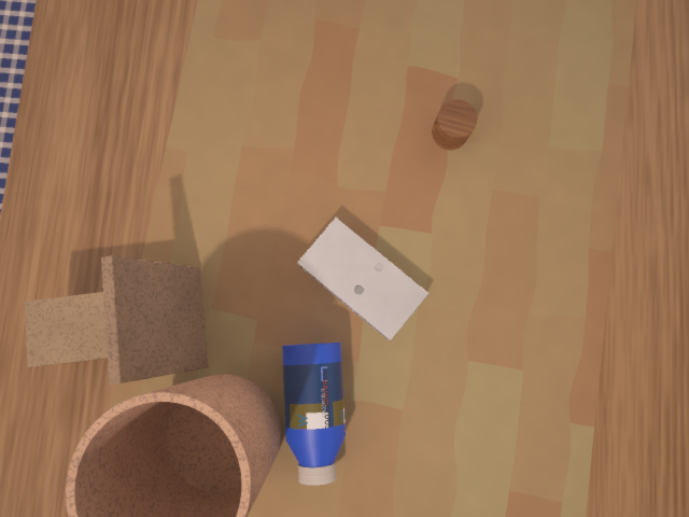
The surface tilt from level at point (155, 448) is 89 deg.
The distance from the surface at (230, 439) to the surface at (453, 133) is 31 centimetres.
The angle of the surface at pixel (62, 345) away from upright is 90 deg.
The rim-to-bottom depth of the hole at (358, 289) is 1 centimetre.
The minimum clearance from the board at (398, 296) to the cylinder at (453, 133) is 11 centimetres.
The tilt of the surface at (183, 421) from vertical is 90 deg.
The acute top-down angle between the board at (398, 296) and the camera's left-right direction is 40 deg.
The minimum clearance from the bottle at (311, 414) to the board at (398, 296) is 3 centimetres.
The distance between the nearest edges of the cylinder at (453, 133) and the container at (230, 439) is 27 centimetres.
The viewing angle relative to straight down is 8 deg.
